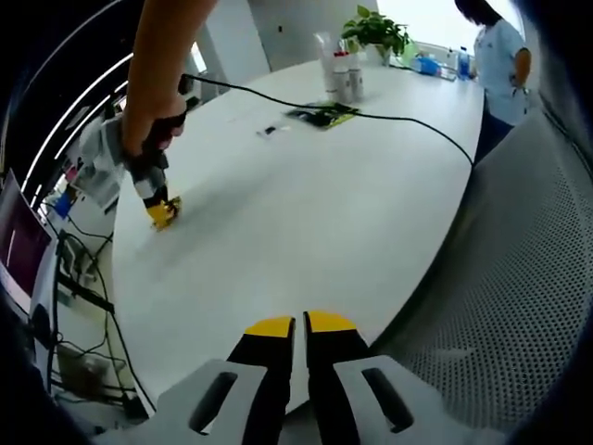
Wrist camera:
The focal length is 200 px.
Query: Which one is more distant from the lens: the table located at (306, 213) or the surface at (456, 318)? Answer in JSON.
Result: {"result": "table located at (306, 213)"}
Query: Compute the depth of the surface at (235, 276) in camera coordinates. [inches] Answer in JSON.
Result: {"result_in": 7.6}
Query: Which is farther out, the surface at (384, 227) or the surface at (270, 117)? Answer in JSON.
Result: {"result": "surface at (270, 117)"}
Query: Measure the surface at (267, 203) to the table located at (306, 213), straight line. [inches] Answer in JSON.
Result: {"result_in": 2.2}
